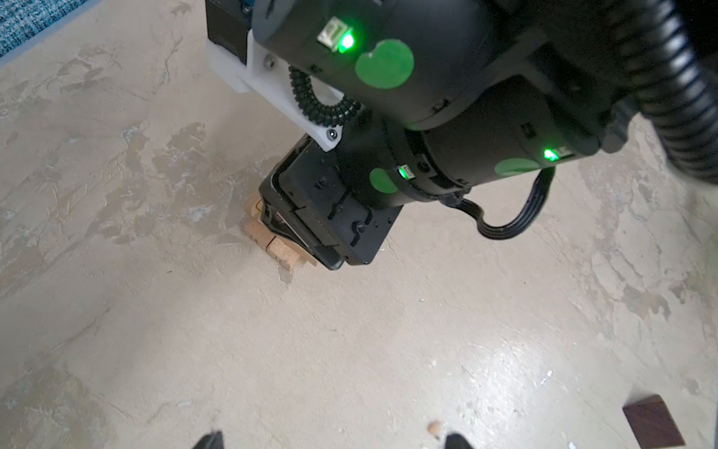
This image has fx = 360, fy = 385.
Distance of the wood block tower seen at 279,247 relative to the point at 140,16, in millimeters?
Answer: Close to 296mm.
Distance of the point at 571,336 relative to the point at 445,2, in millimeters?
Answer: Close to 333mm.
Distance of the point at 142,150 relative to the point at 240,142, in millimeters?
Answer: Close to 88mm.
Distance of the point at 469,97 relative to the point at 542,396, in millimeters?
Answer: Close to 290mm.
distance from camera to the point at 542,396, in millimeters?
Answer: It's about 316mm away.
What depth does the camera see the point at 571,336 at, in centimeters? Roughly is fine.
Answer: About 34cm.
